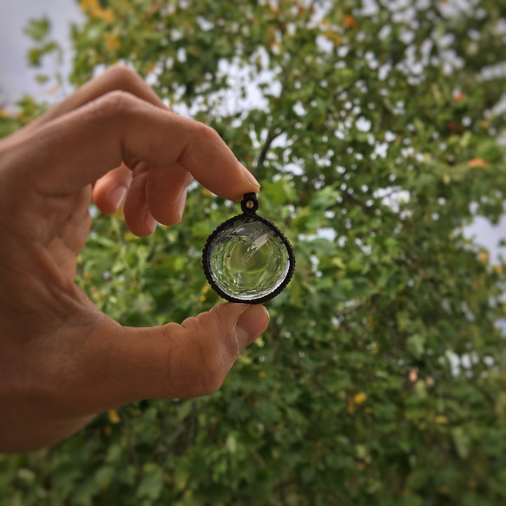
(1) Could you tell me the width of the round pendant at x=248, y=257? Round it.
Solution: about 3 cm
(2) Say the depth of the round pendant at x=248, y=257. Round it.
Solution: about 24 cm
